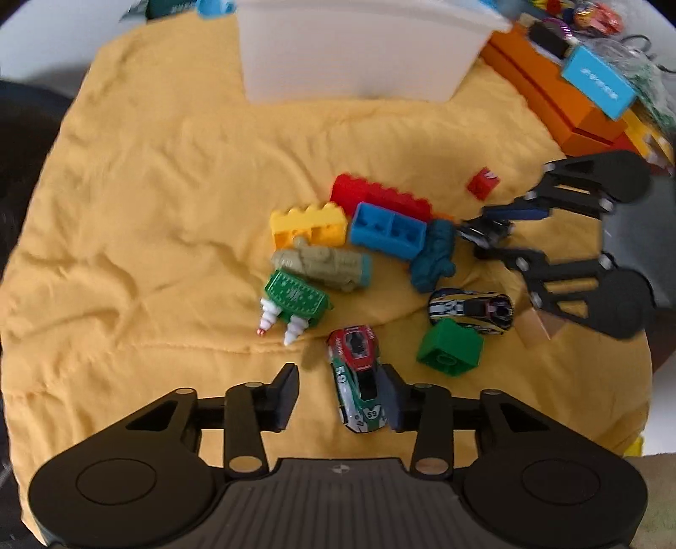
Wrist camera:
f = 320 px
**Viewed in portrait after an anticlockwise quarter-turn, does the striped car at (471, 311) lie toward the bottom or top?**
Top

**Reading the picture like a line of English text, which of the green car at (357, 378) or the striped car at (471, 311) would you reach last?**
The striped car

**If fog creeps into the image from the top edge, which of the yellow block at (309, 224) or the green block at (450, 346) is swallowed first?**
The yellow block

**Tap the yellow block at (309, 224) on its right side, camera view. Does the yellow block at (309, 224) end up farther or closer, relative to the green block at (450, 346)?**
Farther

